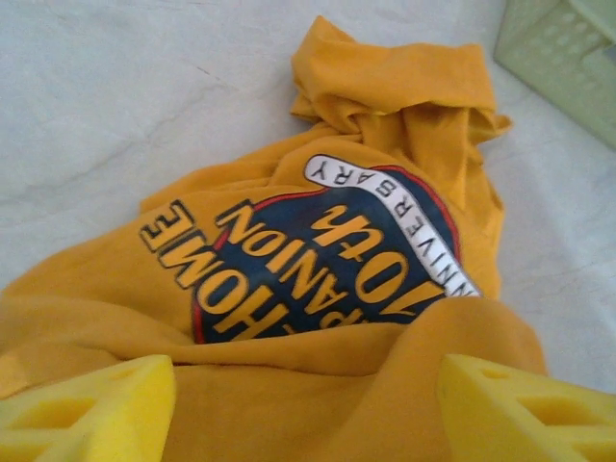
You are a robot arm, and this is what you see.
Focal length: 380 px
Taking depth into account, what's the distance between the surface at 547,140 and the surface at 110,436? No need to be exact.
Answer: Around 44 cm.
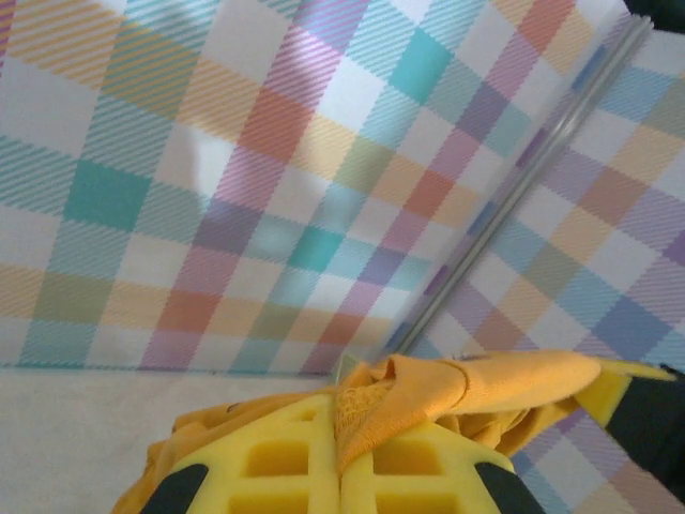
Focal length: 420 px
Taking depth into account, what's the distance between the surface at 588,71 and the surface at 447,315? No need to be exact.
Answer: Around 58 cm.
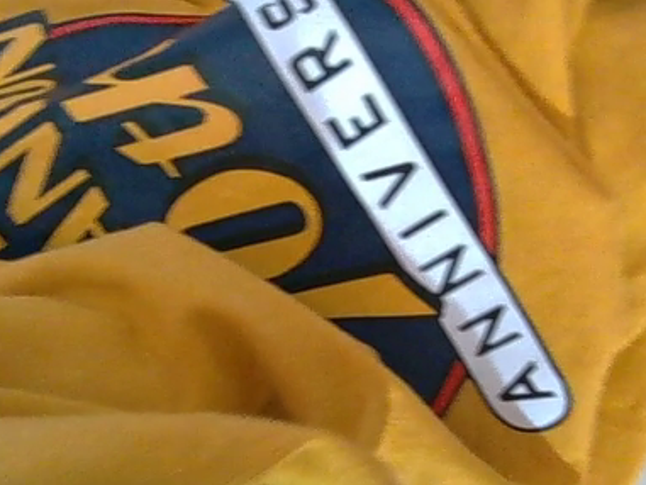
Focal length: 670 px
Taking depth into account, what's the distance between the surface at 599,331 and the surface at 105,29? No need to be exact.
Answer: Around 14 cm.
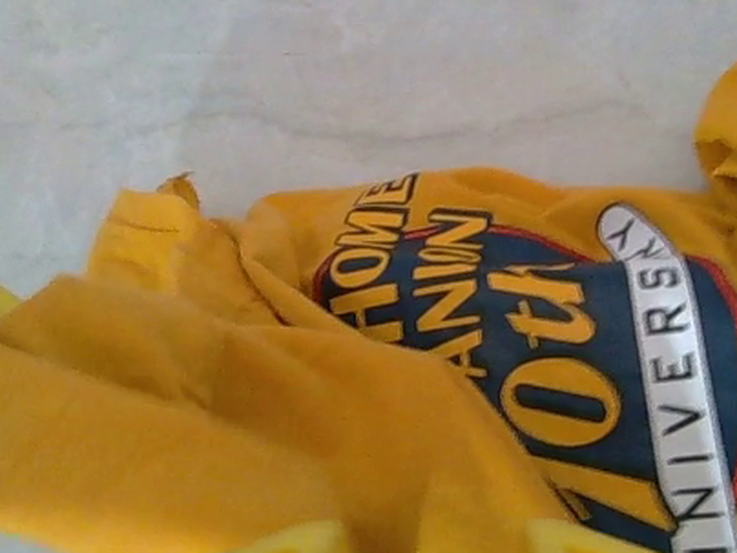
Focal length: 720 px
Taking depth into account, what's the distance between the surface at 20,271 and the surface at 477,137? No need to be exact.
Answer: Around 25 cm.
